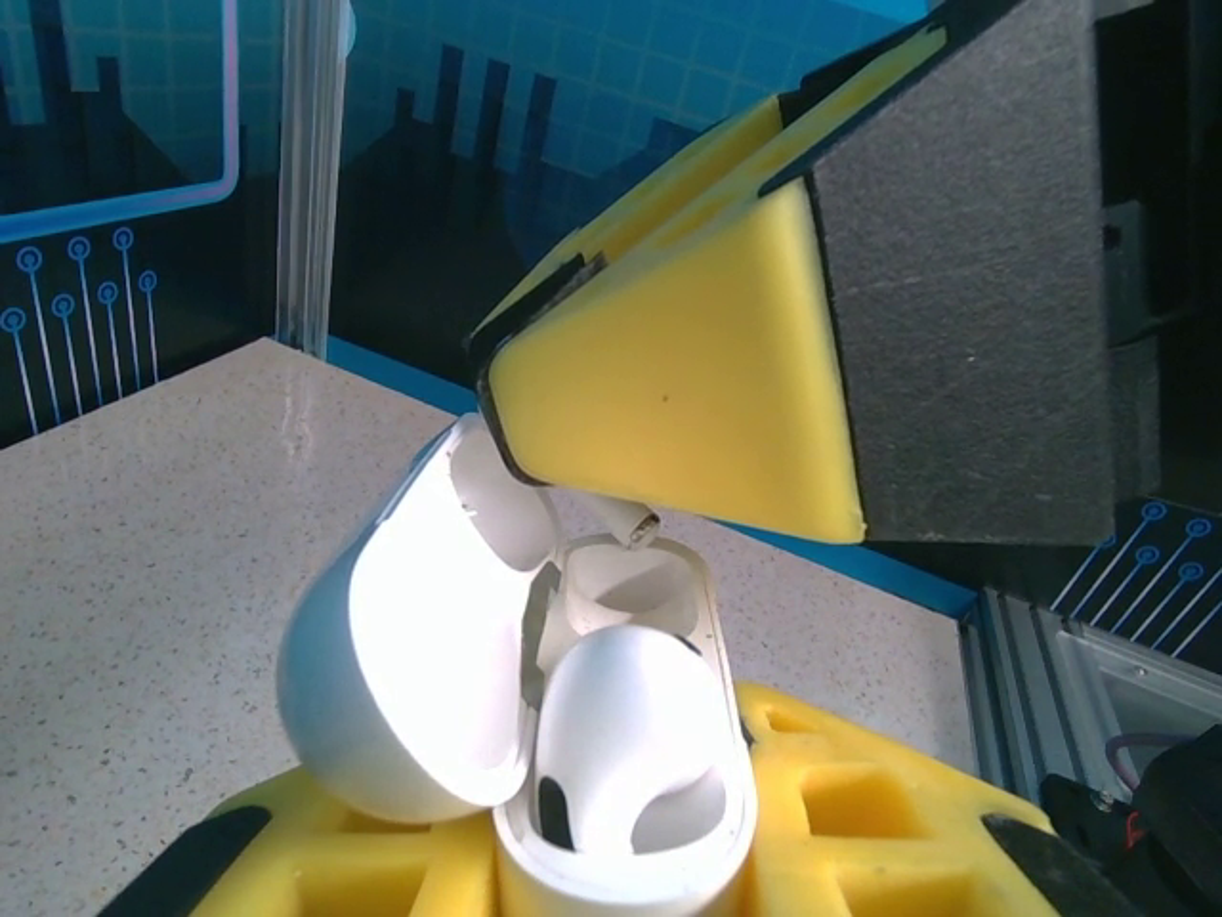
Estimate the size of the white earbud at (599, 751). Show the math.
Actual size ≈ 1.8 cm
Endpoints: (540, 815), (692, 652)
Apparent size = √((692 − 540)² + (815 − 652)²) = 223 px
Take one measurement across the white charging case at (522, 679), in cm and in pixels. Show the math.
Actual size ≈ 3.8 cm
Endpoints: (342, 554), (752, 839)
Apparent size = √((752 − 342)² + (839 − 554)²) = 499 px
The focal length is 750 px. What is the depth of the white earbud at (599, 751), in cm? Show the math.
Distance = focal length × actual size / apparent size = 750 × 1.8 / 223 = 6.1 cm
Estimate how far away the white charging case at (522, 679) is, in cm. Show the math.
Distance = focal length × actual size / apparent size = 750 × 3.8 / 499 = 5.7 cm
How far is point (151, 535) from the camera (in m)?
0.487
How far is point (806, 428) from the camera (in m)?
0.067
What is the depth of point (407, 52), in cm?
63.5
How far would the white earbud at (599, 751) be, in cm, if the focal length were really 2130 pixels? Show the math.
Distance = focal length × actual size / apparent size = 2130 × 1.8 / 223 = 17.2 cm
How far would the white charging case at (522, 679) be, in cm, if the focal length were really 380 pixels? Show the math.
Distance = focal length × actual size / apparent size = 380 × 3.8 / 499 = 2.9 cm
